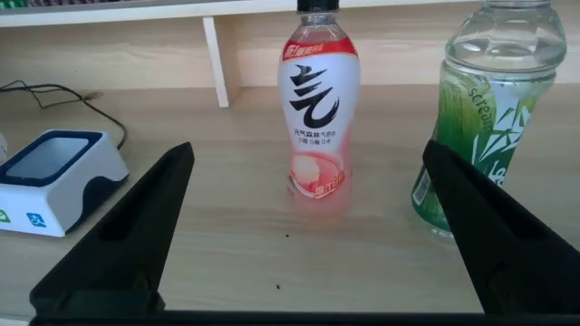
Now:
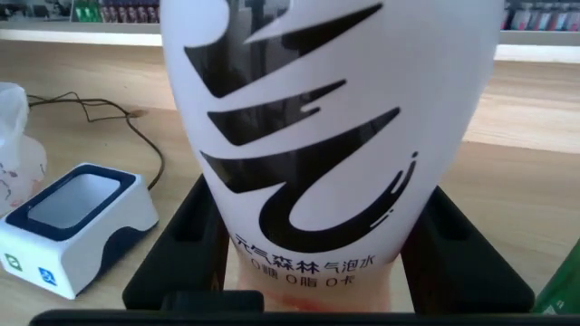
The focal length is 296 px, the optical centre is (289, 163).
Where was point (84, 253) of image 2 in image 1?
[66, 196]
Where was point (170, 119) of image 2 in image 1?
[129, 97]
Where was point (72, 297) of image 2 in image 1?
[62, 235]
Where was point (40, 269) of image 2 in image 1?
[28, 214]
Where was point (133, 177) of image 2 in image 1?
[100, 134]
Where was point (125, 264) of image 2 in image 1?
[105, 209]
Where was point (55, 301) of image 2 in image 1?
[47, 240]
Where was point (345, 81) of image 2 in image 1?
out of view
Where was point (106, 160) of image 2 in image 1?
hidden
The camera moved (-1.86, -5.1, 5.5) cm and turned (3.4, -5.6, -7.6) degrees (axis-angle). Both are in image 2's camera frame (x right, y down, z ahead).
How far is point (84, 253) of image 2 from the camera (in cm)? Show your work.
Match in image 1: (66, 196)
Lens distortion: small
With the camera's turn undone = (66, 196) rotated by (-3.4, 5.6, 7.6) degrees = (104, 185)
Parallax in y = 185 - 253 = -68 px
Pixels from centre = 185 - 163 = 22 px
Depth = (focal length * move down - pixels from centre * move ahead) / parallax = (296 * (-5.1) - 22 * 5.5) / (-68) = (-1509.6 - 121) / (-68) = -1630.6 / (-68) = 24.0 cm
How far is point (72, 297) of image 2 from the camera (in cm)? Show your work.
Match in image 1: (62, 235)
Lens distortion: small
With the camera's turn undone = (62, 235) rotated by (-3.4, 5.6, 7.6) degrees = (94, 221)
Parallax in y = 221 - 297 = -76 px
Pixels from centre = 221 - 163 = 58 px
Depth = (focal length * move down - pixels from centre * move ahead) / parallax = (296 * (-5.1) - 58 * 5.5) / (-76) = (-1509.6 - 319) / (-76) = -1828.6 / (-76) = 24.1 cm
